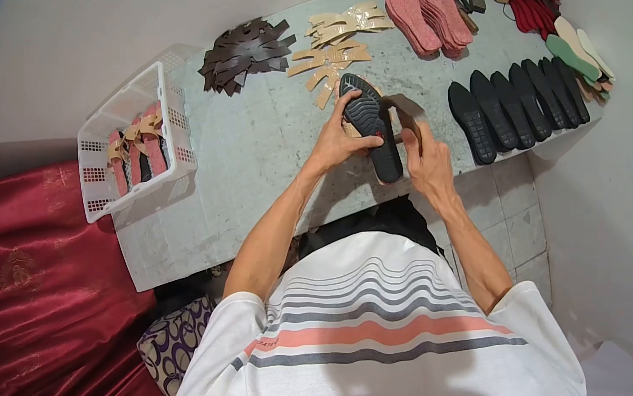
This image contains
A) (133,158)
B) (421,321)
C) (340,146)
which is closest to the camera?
(421,321)

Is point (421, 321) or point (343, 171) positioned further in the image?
point (343, 171)

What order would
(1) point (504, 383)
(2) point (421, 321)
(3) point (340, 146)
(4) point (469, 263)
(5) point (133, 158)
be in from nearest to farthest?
(1) point (504, 383), (2) point (421, 321), (4) point (469, 263), (3) point (340, 146), (5) point (133, 158)

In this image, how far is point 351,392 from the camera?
0.487 ft

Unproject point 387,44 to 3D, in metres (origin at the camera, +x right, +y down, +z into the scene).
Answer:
(0.192, -0.448, 0.649)

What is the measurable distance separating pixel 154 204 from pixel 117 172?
0.212 m

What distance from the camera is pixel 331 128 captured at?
46.9 centimetres

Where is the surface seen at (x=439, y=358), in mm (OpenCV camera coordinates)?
(94, 126, 162)

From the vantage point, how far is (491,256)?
35.4 cm

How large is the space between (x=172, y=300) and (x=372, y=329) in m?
1.395

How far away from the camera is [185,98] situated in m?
0.737

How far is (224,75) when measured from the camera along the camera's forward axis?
2.212 feet

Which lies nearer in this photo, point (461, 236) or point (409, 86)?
point (461, 236)

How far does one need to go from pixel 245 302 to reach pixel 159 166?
2.050 feet

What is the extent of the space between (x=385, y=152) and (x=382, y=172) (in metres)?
0.039

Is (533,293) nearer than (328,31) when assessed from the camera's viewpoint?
Yes

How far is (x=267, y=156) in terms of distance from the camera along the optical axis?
0.702 meters

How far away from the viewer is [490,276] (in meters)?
0.342

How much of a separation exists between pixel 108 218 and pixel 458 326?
110.1 centimetres

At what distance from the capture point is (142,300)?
2.740 feet

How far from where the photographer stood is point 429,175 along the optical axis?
0.386 m

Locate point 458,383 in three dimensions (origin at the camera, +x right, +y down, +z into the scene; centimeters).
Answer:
(10.1, 13.7, 13.7)

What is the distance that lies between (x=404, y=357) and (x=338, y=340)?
59 mm
